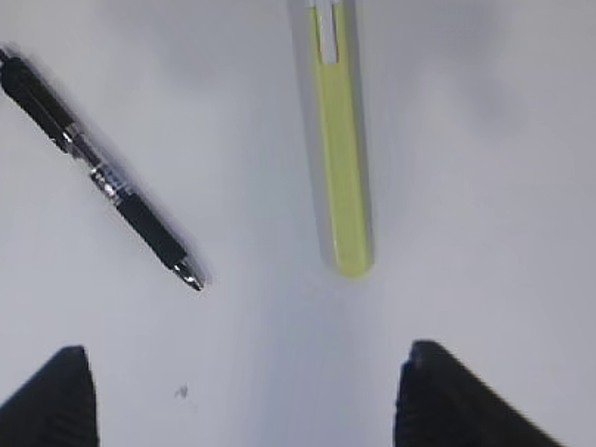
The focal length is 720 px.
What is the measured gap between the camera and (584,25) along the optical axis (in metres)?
0.299

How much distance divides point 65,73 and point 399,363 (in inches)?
8.00

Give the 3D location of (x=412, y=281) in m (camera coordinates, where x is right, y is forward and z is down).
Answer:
(0.049, 0.319, 0.025)

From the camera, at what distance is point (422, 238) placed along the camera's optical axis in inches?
12.46

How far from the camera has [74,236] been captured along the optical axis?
34.2 cm

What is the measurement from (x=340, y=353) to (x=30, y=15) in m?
0.214

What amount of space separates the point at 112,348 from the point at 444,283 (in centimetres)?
15.8

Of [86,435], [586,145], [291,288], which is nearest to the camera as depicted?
[86,435]

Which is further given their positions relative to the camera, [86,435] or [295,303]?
[295,303]

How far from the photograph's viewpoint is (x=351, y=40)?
31.3 centimetres

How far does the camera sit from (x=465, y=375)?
0.353 ft

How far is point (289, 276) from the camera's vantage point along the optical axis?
327 mm

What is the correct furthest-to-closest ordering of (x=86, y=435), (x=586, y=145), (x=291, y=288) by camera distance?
(x=291, y=288) → (x=586, y=145) → (x=86, y=435)

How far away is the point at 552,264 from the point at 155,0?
0.207 metres

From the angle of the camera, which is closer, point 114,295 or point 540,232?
point 540,232

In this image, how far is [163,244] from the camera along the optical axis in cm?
32.6

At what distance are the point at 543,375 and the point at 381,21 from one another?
0.539 ft

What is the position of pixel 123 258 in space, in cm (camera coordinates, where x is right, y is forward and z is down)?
(-8.3, 33.9, 1.7)

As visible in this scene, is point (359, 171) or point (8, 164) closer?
point (359, 171)

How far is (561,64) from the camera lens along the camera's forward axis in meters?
0.301

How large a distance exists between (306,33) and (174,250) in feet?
0.370

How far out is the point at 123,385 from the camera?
0.346m

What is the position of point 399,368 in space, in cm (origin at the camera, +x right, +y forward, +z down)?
(4.4, 32.4, 6.4)
